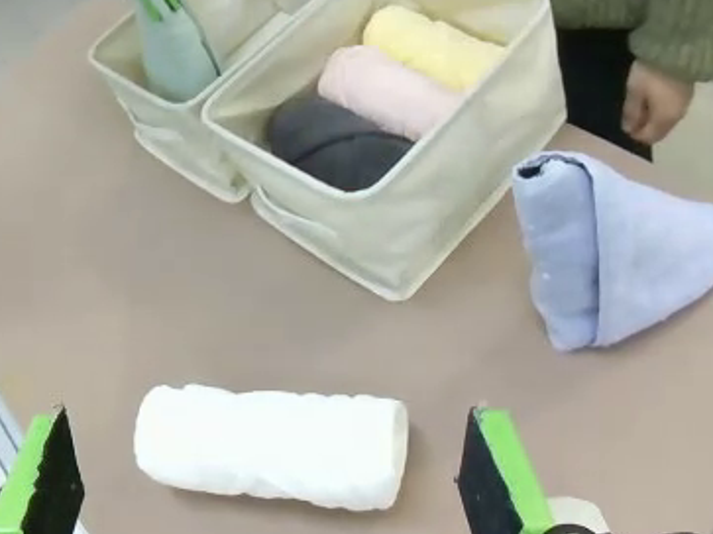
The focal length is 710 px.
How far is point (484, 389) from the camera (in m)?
0.540
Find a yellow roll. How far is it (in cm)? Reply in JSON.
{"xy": [435, 50], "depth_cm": 67.2}
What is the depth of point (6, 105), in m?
1.073
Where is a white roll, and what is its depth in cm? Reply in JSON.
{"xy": [329, 452], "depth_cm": 47.4}
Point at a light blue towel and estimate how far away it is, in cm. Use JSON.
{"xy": [627, 252], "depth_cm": 44.7}
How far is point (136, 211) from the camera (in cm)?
80.8
